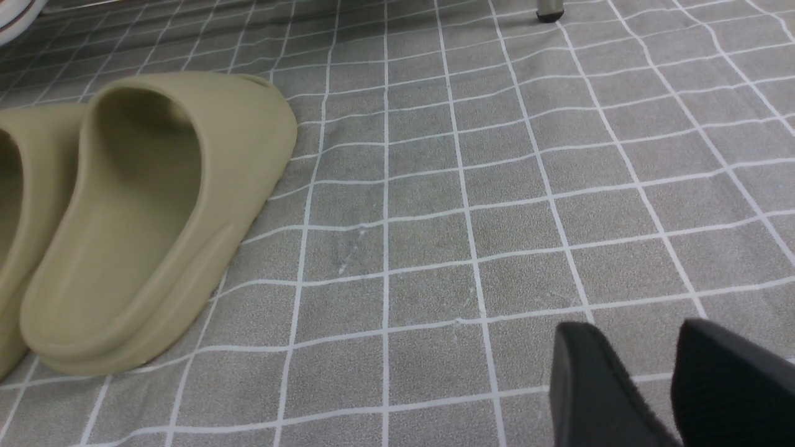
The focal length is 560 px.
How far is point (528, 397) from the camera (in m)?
0.258
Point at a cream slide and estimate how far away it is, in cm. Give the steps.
Position in the image: (200, 128)
Opposite edges: (109, 373), (208, 73)
Size in the image = √((208 − 109)² + (373 − 73)²) = 316 px
Physical size ≈ 19.3 cm
Depth = focal length × physical size / size in the image = 560 × 19.3 / 316 = 34.2 cm
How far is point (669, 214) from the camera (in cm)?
31.7
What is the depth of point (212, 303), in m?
0.335
